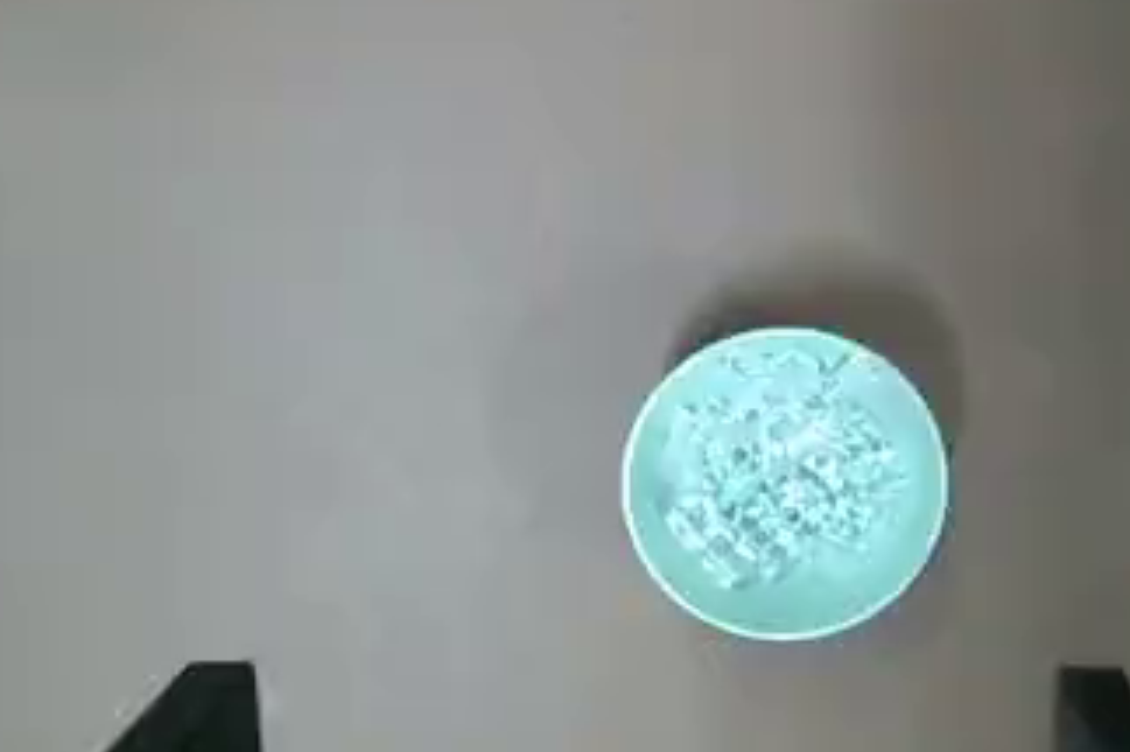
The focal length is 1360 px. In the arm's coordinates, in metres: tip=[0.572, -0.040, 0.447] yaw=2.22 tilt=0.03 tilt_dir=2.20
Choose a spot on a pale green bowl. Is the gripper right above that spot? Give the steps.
Pale green bowl: at (837, 592)
Where the gripper would land: (702, 231)
Offset right in the picture ≈ 0.058 m
Offset up in the picture ≈ -0.155 m
Picture right, in the arm's axes = (cos(yaw), sin(yaw)) = (cos(2.22), sin(2.22)) = (-0.605, 0.797)
Picture up, in the arm's axes = (-sin(yaw), cos(yaw)) = (-0.797, -0.605)
Move = offset right · picture right + offset up · picture up = 0.058 · (-0.605, 0.797) + (-0.155) · (-0.797, -0.605) = (0.088, 0.140) m
New position = tip + move = (0.572, -0.040) + (0.088, 0.140) = (0.660, 0.100) m
Length of the move = √(0.088² + 0.140²) = 0.165 m
Lined up (within 0.02 m)? 0.165 ≥ 0.02, so no
